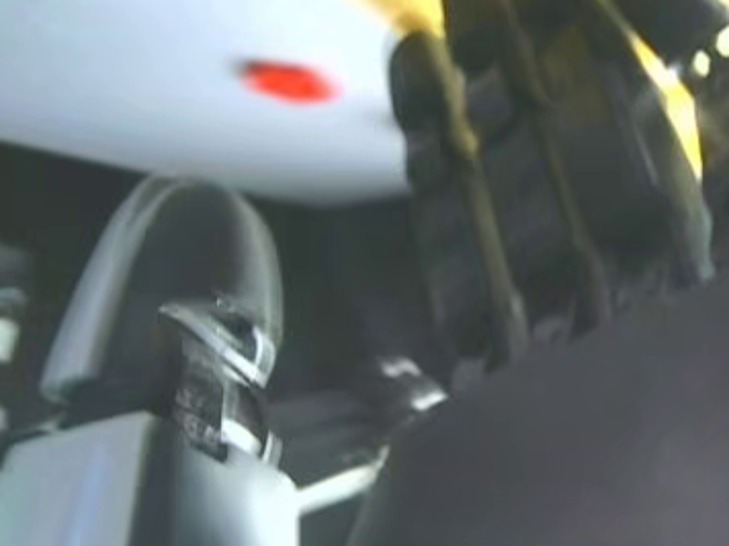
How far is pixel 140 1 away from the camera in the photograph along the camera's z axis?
0.314 metres

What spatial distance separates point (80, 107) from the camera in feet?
1.628

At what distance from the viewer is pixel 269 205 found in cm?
77.2

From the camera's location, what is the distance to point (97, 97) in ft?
1.537

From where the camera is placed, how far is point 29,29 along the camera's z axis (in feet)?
1.203

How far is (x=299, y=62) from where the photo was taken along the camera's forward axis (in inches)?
14.28

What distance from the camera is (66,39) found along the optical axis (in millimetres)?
376

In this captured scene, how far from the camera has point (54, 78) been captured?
442mm

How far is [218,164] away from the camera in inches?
25.15
